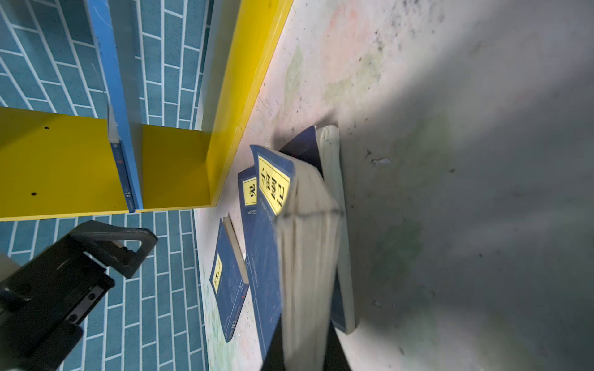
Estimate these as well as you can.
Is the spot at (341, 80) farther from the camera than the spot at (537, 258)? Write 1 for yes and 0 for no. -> 1
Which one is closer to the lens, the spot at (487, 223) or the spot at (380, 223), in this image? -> spot at (487, 223)
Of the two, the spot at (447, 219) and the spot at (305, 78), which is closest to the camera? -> spot at (447, 219)
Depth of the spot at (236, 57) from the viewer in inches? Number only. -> 11.4
